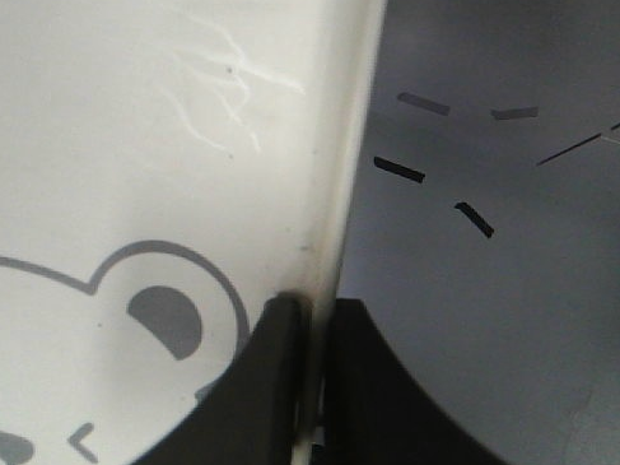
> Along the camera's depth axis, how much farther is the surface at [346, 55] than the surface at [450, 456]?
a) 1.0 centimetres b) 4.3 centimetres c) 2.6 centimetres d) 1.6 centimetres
b)
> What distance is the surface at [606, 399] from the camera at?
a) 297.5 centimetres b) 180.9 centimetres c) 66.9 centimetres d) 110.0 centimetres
d)
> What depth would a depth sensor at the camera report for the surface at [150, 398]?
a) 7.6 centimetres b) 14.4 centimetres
b)
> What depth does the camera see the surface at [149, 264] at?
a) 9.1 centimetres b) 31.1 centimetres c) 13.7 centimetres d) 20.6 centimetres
c)
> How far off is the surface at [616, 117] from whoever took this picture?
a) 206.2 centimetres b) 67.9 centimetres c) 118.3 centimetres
b)
